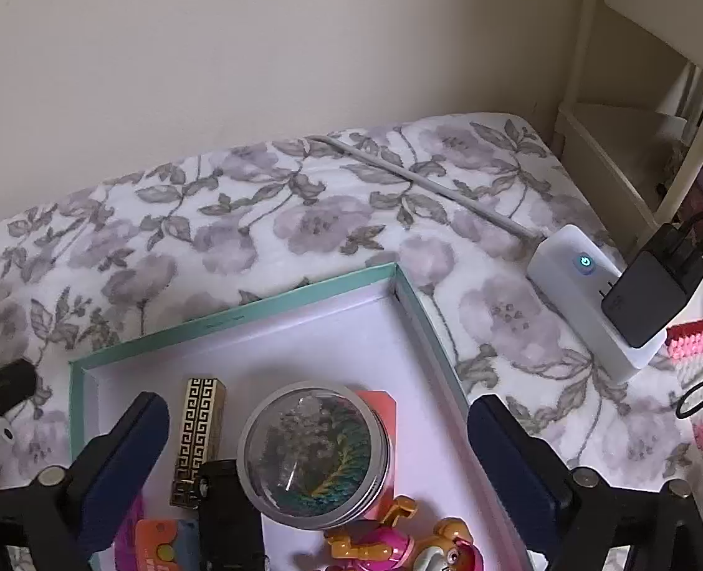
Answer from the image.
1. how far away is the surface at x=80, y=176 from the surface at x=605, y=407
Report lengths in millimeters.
That's roughly 542 mm.
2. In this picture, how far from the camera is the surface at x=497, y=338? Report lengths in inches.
Its depth is about 9.4 in.
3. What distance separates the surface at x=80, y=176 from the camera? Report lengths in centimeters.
That's 34.9 cm.
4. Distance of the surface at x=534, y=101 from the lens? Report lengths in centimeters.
Maybe 39.9 cm.
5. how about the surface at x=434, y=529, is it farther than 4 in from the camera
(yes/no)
Yes.
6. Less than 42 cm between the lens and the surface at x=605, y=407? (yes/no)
Yes.
